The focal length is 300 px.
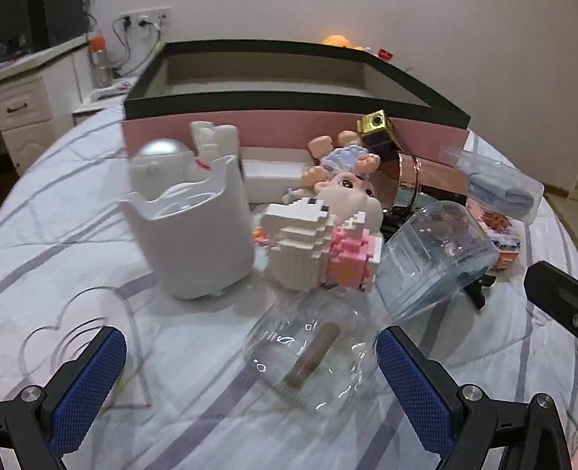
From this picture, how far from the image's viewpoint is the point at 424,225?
122mm

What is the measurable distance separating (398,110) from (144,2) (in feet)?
4.648

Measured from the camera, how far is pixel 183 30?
1.104 metres

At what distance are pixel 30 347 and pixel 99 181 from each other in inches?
5.09

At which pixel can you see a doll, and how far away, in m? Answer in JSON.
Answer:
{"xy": [349, 188], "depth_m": 0.158}

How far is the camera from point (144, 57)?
1145 millimetres

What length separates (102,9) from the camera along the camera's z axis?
920 mm

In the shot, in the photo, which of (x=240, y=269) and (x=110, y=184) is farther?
(x=110, y=184)

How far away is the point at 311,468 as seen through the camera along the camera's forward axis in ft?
0.279

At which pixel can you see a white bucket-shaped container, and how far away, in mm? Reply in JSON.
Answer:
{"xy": [192, 237], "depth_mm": 114}

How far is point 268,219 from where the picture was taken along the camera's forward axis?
0.410 ft

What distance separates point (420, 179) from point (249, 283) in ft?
0.389

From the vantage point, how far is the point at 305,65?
377 millimetres

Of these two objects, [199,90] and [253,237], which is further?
[199,90]

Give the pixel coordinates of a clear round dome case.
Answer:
(315, 348)

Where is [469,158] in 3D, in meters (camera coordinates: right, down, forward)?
(0.140, -0.058, 0.198)

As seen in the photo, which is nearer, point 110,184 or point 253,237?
point 253,237

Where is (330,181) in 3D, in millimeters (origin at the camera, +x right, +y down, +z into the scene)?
(23, -29, 165)

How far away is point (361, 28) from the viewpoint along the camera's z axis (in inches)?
46.75

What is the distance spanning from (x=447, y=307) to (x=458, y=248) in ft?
0.161
